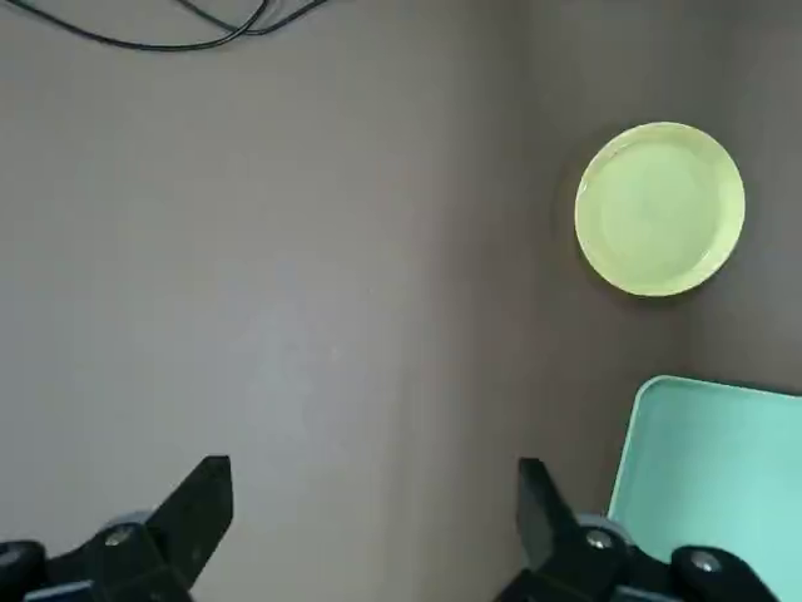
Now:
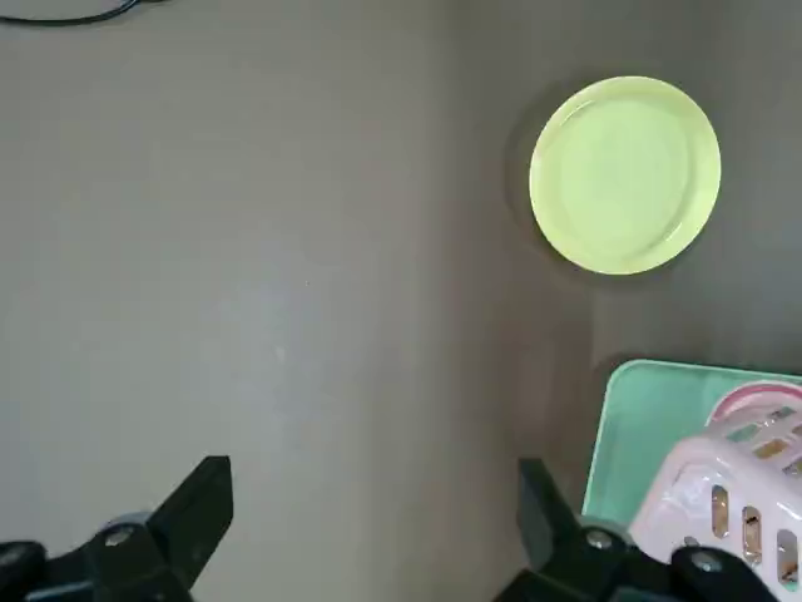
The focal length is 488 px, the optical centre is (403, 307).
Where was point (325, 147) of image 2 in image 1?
[393, 170]
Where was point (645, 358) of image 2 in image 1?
[672, 374]
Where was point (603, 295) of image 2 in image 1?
[637, 315]
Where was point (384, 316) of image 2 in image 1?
[437, 325]
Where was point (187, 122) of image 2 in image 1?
[272, 142]
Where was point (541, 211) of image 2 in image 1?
[584, 237]
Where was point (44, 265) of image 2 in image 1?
[130, 263]
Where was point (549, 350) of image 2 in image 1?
[586, 364]
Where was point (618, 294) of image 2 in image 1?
[651, 314]
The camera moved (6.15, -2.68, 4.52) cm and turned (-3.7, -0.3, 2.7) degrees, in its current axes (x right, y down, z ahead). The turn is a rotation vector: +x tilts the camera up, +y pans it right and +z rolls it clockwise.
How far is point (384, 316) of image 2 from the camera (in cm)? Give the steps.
Match in image 1: (437, 325)
Lens distortion: small
Corrected for the turn = (437, 325) rotated by (3.7, 0.3, -2.7) degrees = (440, 292)
Parallax in x = 440 - 384 = 56 px
Pixels from centre = 440 - 403 = 37 px
Depth = (focal length · move right - pixels from centre · move ahead) / parallax = (488 · 6.15 - 37 · 4.52) / 56 = (3001.2 - 167.24) / 56 = 2833.96 / 56 = 50.6 cm
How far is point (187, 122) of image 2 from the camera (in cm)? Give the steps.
Match in image 1: (272, 142)
Lens distortion: small
Corrected for the turn = (272, 142) rotated by (3.7, 0.3, -2.7) degrees = (263, 113)
Parallax in x = 263 - 187 = 76 px
Pixels from centre = 263 - 403 = -140 px
Depth = (focal length · move right - pixels from centre · move ahead) / parallax = (488 · 6.15 - (-140) · 4.52) / 76 = (3001.2 - (-632.8)) / 76 = 3634 / 76 = 47.8 cm
